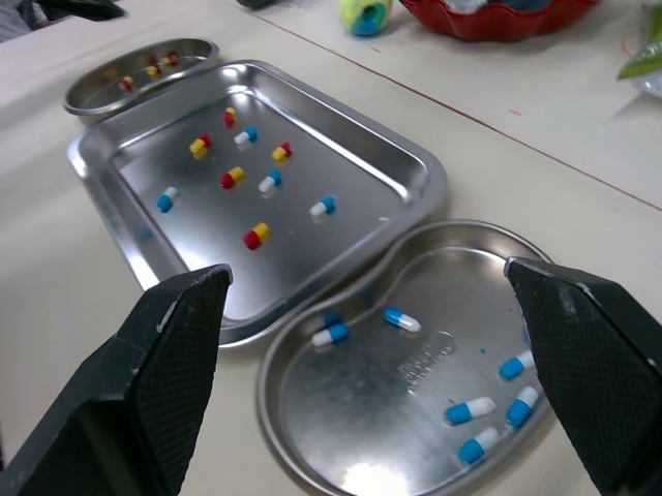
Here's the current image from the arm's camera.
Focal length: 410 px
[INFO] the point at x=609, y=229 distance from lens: 0.251 m
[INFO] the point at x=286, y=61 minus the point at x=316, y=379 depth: 0.253 m
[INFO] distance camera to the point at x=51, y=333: 0.255 m
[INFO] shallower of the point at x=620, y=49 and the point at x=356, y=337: the point at x=356, y=337
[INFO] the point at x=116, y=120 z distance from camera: 0.393 m
